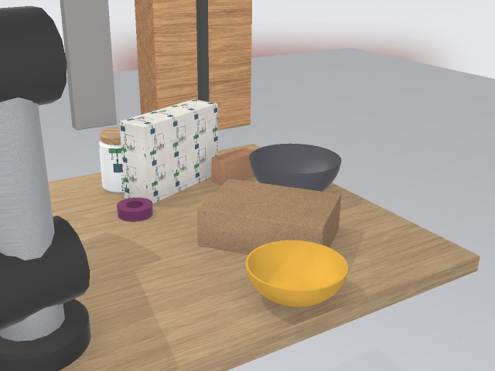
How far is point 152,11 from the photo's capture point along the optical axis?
3512 millimetres

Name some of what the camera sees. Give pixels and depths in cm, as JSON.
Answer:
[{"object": "box", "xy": [266, 216], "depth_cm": 93.2}]

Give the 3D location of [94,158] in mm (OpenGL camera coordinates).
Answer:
(-869, 152, -3465)

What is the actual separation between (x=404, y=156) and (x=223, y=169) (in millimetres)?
2558

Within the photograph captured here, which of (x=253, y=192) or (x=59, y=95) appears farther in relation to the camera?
(x=253, y=192)

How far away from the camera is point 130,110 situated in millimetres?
4434

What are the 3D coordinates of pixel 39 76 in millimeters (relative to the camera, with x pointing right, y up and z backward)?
(-205, 107, -602)

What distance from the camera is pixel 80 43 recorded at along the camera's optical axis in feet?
12.47

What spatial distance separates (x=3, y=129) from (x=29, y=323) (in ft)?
0.74

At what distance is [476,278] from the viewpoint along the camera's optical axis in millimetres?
2281

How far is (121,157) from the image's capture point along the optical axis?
1.14 meters

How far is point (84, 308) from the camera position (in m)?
0.75

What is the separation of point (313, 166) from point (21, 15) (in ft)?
2.44

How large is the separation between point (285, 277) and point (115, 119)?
3.40 metres

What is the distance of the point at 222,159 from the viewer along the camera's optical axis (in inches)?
47.62

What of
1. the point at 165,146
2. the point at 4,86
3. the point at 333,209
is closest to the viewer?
the point at 4,86

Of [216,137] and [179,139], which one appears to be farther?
[216,137]

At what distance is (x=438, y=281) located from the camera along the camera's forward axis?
3.028ft
